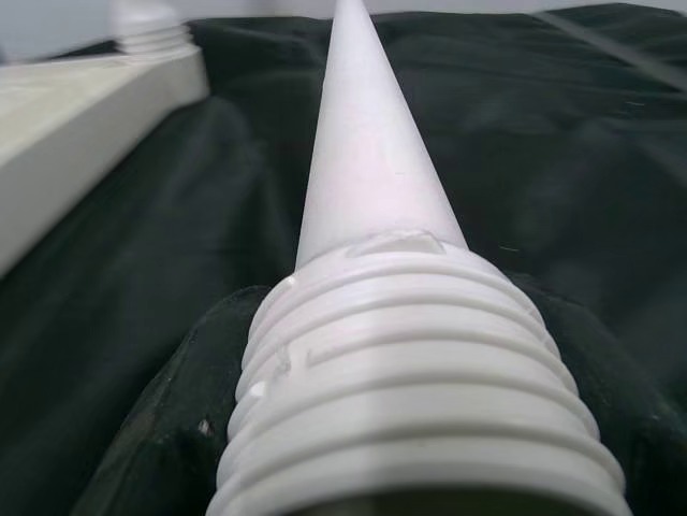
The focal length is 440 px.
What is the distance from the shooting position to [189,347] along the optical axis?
2.67 inches

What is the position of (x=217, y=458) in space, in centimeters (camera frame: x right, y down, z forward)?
(-1.7, 2.9, 6.0)

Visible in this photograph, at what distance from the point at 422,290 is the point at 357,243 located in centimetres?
1.4

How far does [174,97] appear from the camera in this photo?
0.29 meters

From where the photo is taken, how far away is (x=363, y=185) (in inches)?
3.63

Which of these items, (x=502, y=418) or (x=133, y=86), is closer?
(x=502, y=418)

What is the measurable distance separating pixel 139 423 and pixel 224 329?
0.02 m

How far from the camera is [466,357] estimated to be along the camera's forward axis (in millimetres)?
57

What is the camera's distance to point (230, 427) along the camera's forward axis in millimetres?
60

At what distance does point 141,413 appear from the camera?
6.0 centimetres

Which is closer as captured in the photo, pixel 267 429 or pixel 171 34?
pixel 267 429

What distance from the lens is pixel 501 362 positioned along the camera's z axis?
0.191ft

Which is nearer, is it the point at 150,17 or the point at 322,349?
the point at 322,349

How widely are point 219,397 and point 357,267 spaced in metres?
0.03

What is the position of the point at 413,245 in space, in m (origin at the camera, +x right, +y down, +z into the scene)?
(0.011, -0.001, 0.066)

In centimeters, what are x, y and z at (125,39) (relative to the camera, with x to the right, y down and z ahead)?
(-15.0, -14.8, 29.9)

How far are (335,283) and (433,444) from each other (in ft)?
0.08

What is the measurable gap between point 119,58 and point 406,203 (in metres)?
0.29

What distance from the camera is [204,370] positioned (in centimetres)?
6.4

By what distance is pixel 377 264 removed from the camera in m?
0.06
